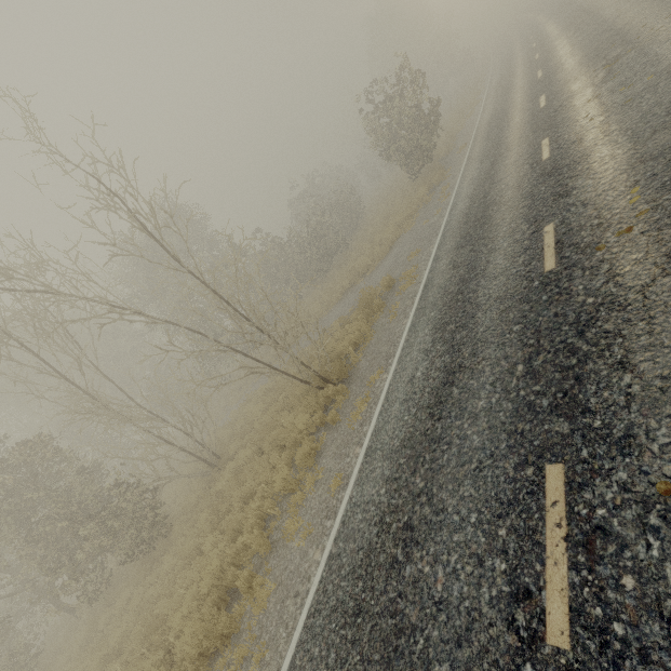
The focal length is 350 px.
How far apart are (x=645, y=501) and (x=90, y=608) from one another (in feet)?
63.5

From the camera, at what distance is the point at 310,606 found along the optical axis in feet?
16.5

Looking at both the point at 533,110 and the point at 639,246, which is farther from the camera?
the point at 533,110

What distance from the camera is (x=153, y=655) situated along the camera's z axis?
7.68 m

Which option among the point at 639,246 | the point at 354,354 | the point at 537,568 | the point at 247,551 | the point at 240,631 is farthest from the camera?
the point at 354,354

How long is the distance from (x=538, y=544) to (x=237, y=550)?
6.96 meters

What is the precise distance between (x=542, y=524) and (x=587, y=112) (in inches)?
404

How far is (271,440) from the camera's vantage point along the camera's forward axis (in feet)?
35.4

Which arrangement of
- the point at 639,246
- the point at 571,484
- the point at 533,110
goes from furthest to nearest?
1. the point at 533,110
2. the point at 639,246
3. the point at 571,484

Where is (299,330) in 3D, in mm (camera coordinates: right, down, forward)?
(-2176, -338, 21208)

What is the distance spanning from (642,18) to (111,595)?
26.2 m

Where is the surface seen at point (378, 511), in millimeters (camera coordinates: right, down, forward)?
(648, 2629, 5160)

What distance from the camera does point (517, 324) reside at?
5440mm

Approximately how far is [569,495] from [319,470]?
17.4ft

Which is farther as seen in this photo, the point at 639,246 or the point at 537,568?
the point at 639,246

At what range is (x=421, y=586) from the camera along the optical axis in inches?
150

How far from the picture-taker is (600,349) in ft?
13.2

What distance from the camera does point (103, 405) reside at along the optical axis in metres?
11.2

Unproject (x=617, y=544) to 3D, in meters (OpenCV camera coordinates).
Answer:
(2.25, 1.66, 2.75)

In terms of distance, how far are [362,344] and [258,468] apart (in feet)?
15.9

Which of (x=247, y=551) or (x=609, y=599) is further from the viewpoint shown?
(x=247, y=551)

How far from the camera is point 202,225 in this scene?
23.4 meters
